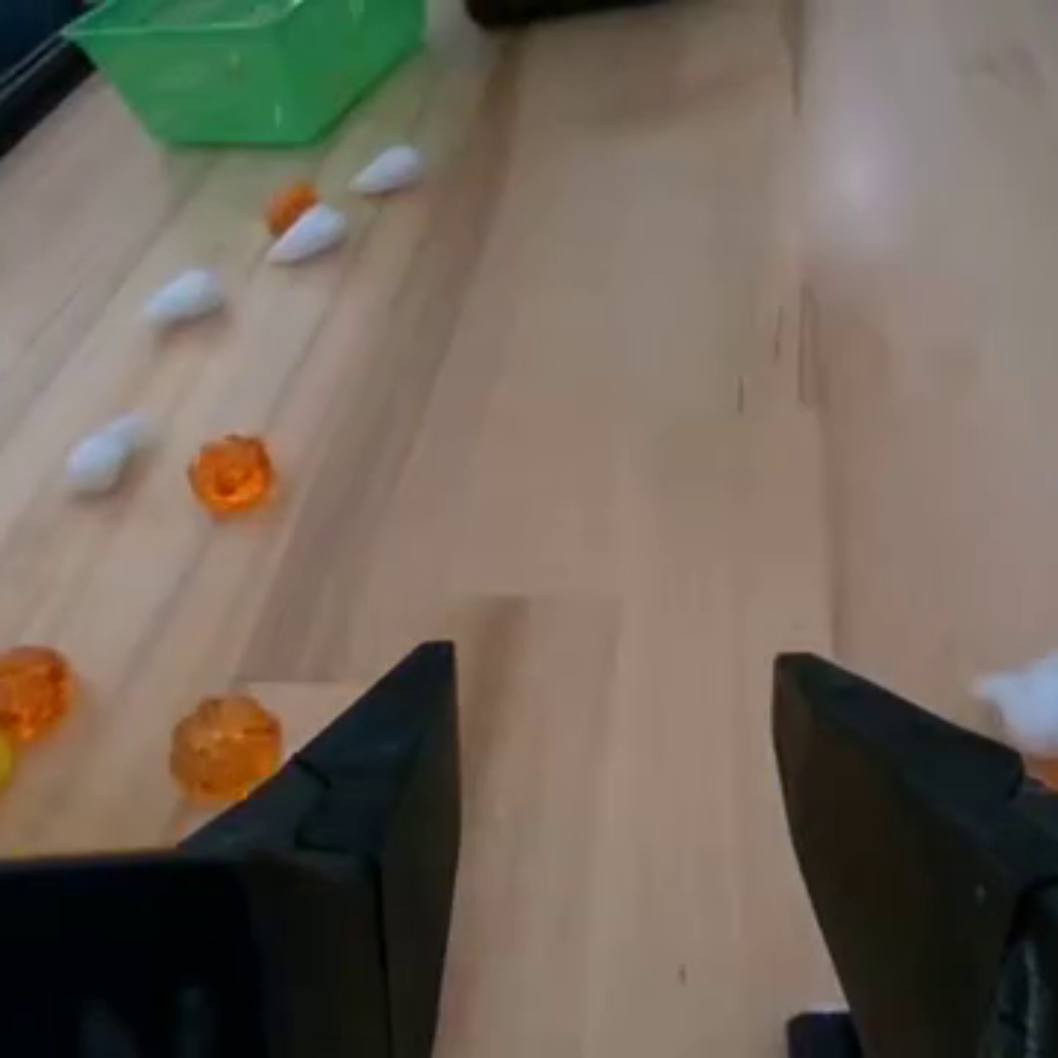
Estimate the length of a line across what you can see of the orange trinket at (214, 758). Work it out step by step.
Physical size ≈ 2.3 cm
Edge pixels: (183, 790), (266, 707)
Size in the image = sqrt((266 - 183)^2 + (790 - 707)^2) = 117 px
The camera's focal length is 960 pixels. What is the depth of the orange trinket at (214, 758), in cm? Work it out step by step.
Distance = focal length * physical size / size in the image = 960 * 2.3 / 117 = 18.9 cm
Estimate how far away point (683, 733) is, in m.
0.20
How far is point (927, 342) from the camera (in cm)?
26.9
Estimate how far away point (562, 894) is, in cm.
17.9
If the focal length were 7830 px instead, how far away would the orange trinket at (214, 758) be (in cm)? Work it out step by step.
Distance = focal length * physical size / size in the image = 7830 * 2.3 / 117 = 153.9 cm
